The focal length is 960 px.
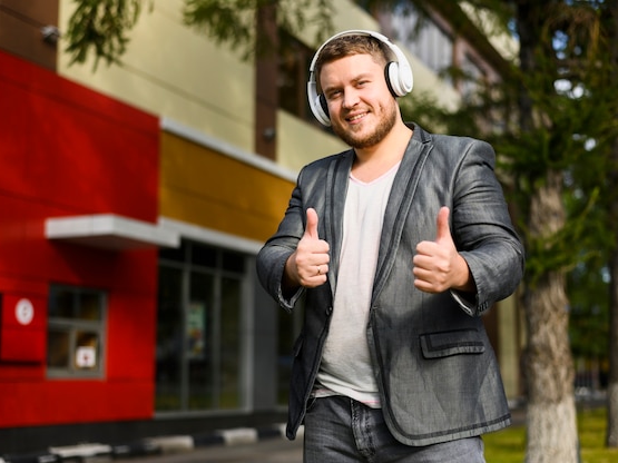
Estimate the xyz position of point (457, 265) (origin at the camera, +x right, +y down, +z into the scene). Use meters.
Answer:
(0.32, 0.07, 2.09)

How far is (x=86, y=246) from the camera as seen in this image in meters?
14.5

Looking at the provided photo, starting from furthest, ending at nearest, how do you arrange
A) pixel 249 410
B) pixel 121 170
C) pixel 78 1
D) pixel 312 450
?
pixel 249 410, pixel 121 170, pixel 78 1, pixel 312 450

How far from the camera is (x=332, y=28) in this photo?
12771mm

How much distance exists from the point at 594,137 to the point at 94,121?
26.3ft

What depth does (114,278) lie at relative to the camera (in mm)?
15105

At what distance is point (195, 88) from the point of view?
701 inches

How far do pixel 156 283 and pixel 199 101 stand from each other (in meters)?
3.72

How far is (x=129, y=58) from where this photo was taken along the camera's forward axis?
15.8 m

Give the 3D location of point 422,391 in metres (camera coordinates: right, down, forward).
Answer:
(0.27, 0.38, 2.26)

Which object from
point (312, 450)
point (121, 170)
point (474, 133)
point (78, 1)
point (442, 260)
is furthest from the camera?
point (121, 170)

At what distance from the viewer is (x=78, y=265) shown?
14.3 m

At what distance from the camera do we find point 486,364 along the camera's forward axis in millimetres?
2330

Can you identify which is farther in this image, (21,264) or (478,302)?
(21,264)

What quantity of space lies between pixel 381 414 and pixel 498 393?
29cm

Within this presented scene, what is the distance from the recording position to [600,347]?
28768mm

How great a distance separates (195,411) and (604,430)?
771 cm

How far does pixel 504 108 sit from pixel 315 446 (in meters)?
10.2

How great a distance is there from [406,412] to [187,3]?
960cm

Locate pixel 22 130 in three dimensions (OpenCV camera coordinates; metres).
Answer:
(-3.94, -1.39, 13.25)

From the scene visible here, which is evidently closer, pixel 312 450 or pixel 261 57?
pixel 312 450

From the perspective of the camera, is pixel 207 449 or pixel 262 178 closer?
pixel 207 449

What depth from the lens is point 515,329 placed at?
3809 cm
